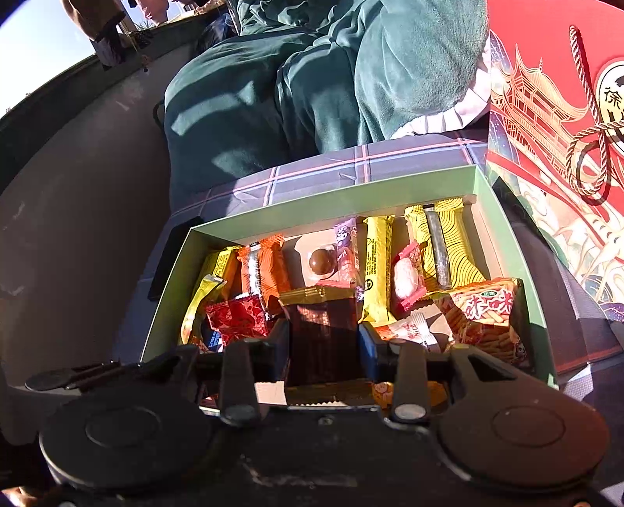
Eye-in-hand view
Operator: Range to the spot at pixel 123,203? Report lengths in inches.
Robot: Maybe 37.8 inches.
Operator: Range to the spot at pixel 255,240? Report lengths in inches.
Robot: Maybe 15.4 inches.
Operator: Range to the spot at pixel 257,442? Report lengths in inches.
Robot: Maybe 1.8 inches.
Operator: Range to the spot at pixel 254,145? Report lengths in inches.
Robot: Maybe 21.4 inches.
